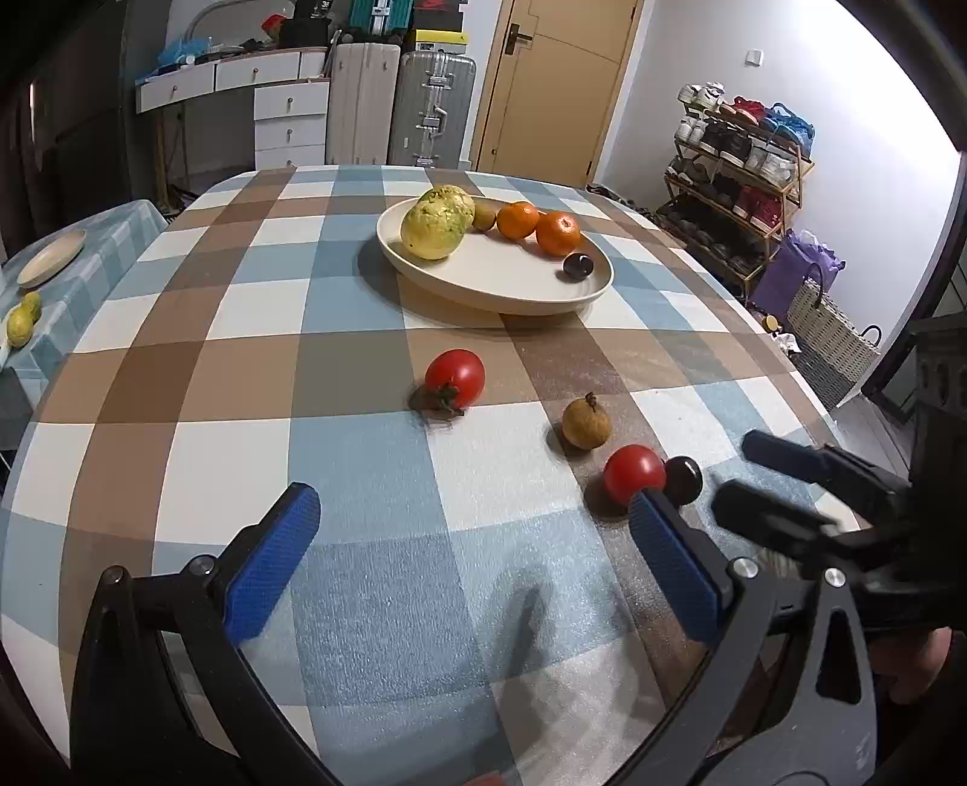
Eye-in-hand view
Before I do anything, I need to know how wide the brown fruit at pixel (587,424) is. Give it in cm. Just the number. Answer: 2.6
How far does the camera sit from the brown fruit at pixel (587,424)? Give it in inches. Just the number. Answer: 6.8
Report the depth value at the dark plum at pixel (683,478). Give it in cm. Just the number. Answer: 15.8
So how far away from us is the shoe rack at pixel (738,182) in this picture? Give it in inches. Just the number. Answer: 47.7
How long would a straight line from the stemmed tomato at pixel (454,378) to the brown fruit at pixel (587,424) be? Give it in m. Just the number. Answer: 0.067
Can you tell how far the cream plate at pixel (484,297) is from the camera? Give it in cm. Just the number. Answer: 22.4
